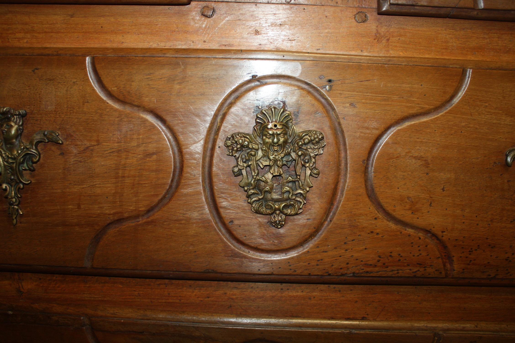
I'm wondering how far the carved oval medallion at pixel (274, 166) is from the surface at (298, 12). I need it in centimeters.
about 15.4 cm
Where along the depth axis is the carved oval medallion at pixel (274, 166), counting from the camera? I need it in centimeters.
about 39.4 cm
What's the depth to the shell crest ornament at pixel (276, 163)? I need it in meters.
about 0.393 m
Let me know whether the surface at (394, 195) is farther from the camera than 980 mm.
nope
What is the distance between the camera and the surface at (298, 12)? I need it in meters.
about 0.399 m
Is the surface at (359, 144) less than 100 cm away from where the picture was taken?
yep
